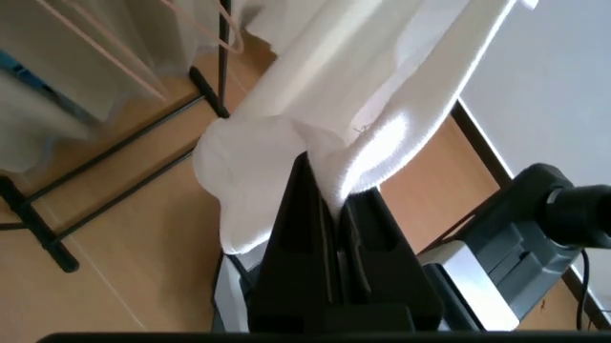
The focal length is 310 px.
> Checking: how far is pixel (x=529, y=149) from my camera right now?
The camera is 136.5cm from pixel (x=529, y=149).
> Is it pixel (x=186, y=179) or pixel (x=405, y=203) that's closer to the camera?
It's pixel (x=186, y=179).
> What's the distance to pixel (x=89, y=295) from the camera position?
It's roughly 107.2cm from the lens.
> Find the depth of pixel (x=570, y=92).
Close to 111.3cm.
> What is the Euclidean distance between pixel (x=89, y=295) and pixel (x=186, y=179)?
About 51.5cm.
